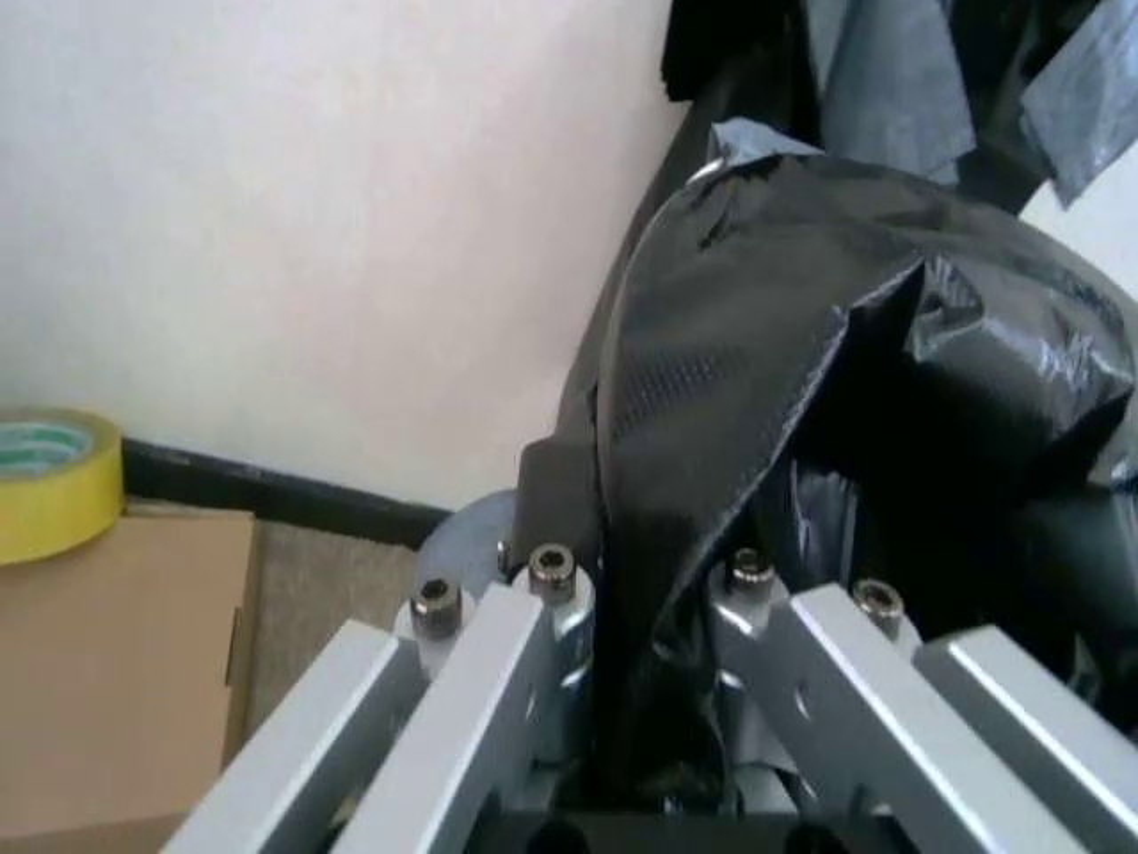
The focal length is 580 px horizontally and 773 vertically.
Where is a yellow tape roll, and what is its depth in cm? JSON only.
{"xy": [50, 477], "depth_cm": 40.6}
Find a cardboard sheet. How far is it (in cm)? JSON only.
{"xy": [107, 659], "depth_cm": 40.4}
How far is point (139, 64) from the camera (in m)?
0.340
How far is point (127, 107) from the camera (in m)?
0.352
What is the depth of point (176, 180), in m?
0.378
